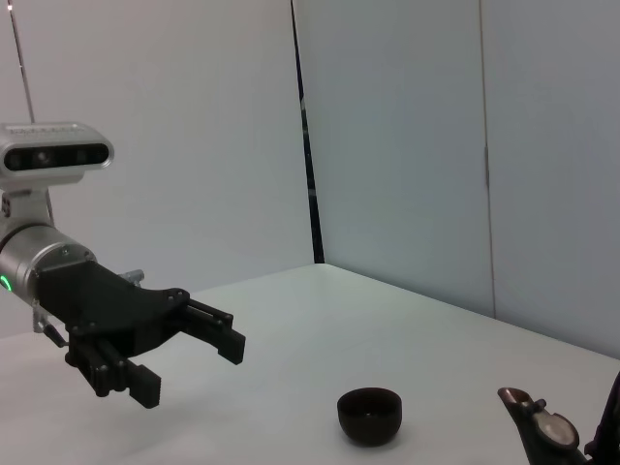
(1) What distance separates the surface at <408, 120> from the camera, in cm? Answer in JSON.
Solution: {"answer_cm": 76.4}
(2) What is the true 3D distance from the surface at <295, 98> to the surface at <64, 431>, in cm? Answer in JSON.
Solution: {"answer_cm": 61.9}
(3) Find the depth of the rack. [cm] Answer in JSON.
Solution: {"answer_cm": null}
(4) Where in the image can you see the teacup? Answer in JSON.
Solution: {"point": [369, 414]}
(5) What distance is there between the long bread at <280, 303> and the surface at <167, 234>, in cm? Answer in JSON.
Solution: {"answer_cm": null}
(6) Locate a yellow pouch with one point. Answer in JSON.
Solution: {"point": null}
